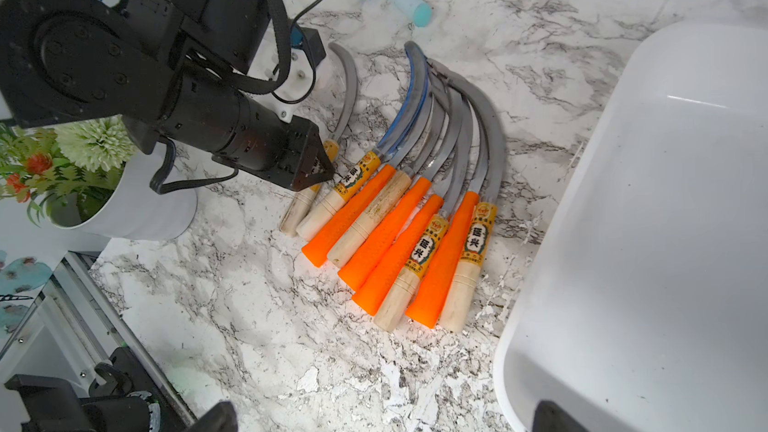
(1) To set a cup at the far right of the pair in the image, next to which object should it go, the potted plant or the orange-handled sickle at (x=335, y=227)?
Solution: The orange-handled sickle
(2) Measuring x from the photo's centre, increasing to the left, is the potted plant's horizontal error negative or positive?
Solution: Positive
